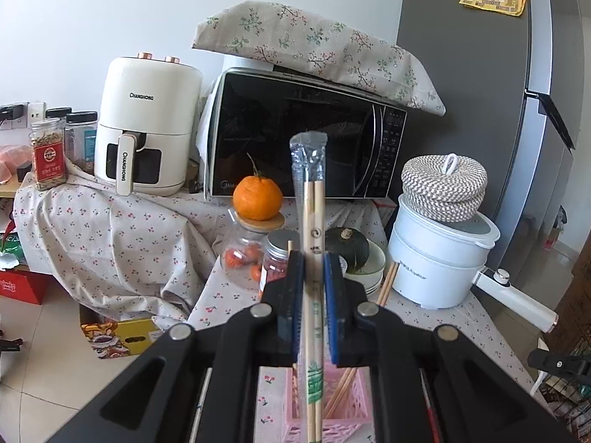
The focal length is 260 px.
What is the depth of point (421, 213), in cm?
43.9
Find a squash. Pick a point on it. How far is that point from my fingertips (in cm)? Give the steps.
Where the fingertips would meet: at (312, 262), depth ≈ 13.1 cm
Squash: at (349, 242), depth ≈ 46.3 cm
Ahead = object depth − fingertip depth = 46.3 − 13.1 = 33.2 cm
Right of the fingertips ≈ 6.5 cm
Down from the fingertips ≈ 5.3 cm
Straight-line distance = √(ahead² + right² + down²) = √(33.2² + 6.5² + 5.3²) = 34.2 cm
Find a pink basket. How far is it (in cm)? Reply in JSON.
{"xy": [356, 407], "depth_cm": 18.6}
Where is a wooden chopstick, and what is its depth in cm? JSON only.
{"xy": [344, 384], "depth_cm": 21.3}
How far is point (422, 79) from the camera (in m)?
0.558
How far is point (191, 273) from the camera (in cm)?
50.5
